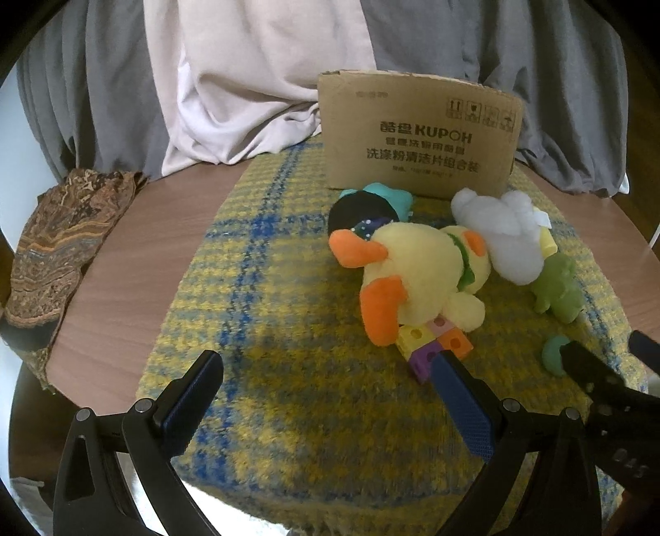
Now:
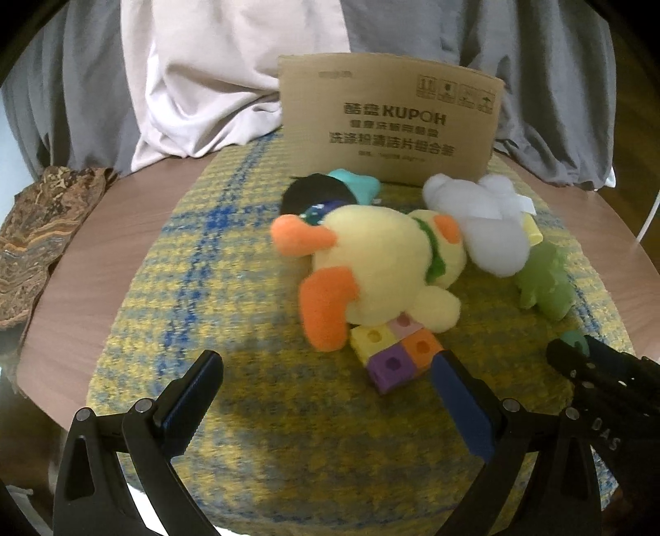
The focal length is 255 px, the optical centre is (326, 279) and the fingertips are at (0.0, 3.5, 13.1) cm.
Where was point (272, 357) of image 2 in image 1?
[326, 353]
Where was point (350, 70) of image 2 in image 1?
[385, 91]
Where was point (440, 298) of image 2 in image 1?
[469, 302]
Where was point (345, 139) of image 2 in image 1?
[381, 155]
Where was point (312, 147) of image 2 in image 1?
[350, 161]
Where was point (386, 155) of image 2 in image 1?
[418, 170]
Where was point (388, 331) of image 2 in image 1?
[427, 330]
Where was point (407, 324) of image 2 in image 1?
[442, 324]
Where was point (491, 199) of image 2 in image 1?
[511, 215]
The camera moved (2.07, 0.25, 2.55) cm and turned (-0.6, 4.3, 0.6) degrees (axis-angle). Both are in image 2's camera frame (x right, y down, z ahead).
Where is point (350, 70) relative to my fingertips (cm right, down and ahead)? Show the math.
Same point in image 1: (385, 91)
Lens distortion: too large to triangulate
Estimated depth ≈ 17.8 cm
Right of the camera ≈ 2.2 cm
Down from the camera ≈ -19.7 cm
From the fingertips = (right, down, depth) - fingertips = (2.2, -19.7, 17.8) - (0.0, 3.5, 13.1) = (2.2, -23.2, 4.7) cm
If I closed now, would that point be between the fingertips? no
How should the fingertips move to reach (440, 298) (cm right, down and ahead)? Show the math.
Same point in image 1: (469, 302)
Lens distortion: too large to triangulate
Estimated depth ≈ 14.0 cm
Right of the camera ≈ 6.7 cm
Down from the camera ≈ 1.1 cm
From the fingertips = (right, down, depth) - fingertips = (6.7, 1.1, 14.0) - (0.0, 3.5, 13.1) = (6.7, -2.4, 0.9) cm
If I closed now, would that point be between the fingertips? no
